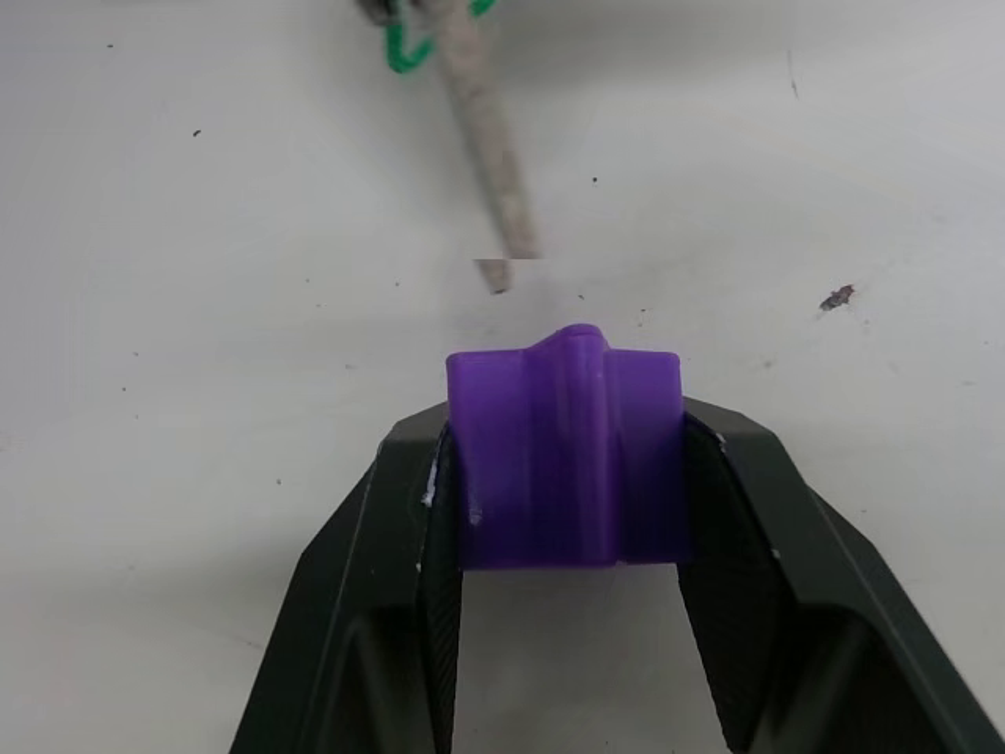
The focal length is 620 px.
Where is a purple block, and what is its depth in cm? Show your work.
Location: (566, 450)
Edges: (562, 328), (575, 568)
Size in the image = √((575 - 562)² + (568 - 328)²) = 240 px
Real size ≈ 3.0 cm
Depth = focal length · real size / size in the image = 620 · 3.0 / 240 = 7.8 cm
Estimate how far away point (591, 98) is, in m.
0.116
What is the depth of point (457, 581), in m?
0.080
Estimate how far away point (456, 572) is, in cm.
7.8
